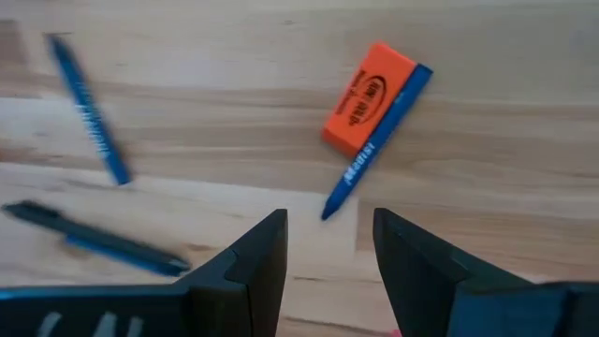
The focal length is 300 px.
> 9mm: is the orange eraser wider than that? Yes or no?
yes
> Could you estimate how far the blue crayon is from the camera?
137mm
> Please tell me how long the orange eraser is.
49mm
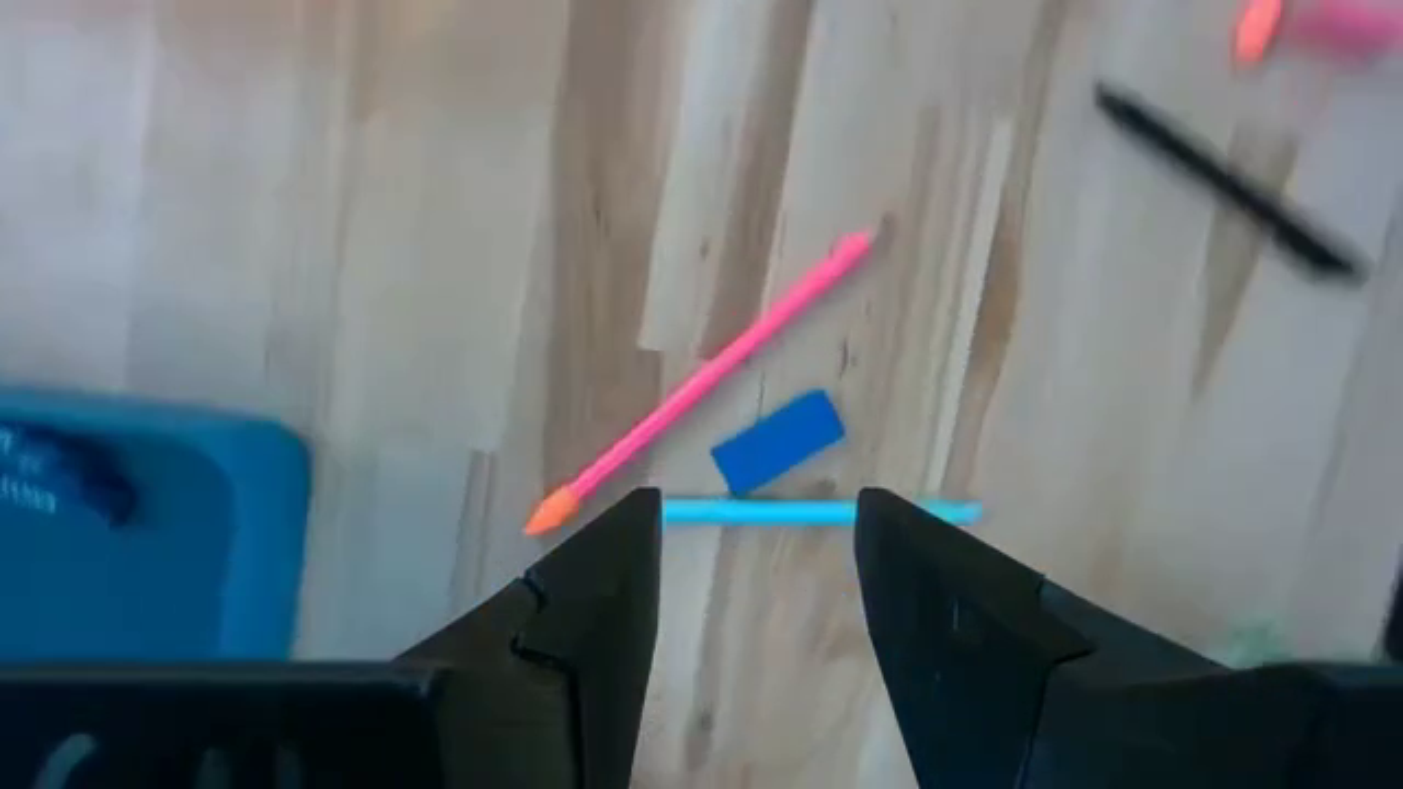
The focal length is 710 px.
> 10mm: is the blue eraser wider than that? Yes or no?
yes
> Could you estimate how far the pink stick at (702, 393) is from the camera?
277mm
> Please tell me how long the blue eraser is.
52mm
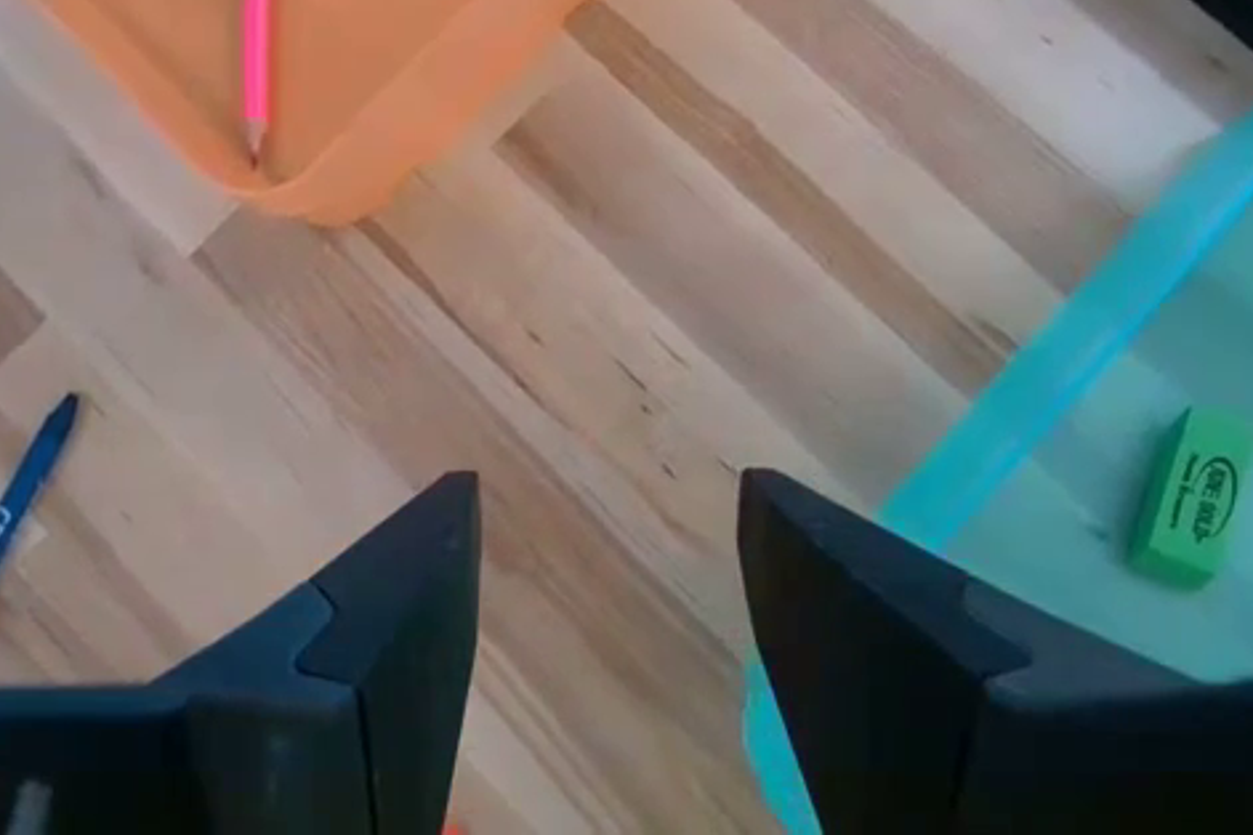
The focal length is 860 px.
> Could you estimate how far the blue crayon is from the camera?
258mm
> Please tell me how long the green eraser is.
51mm
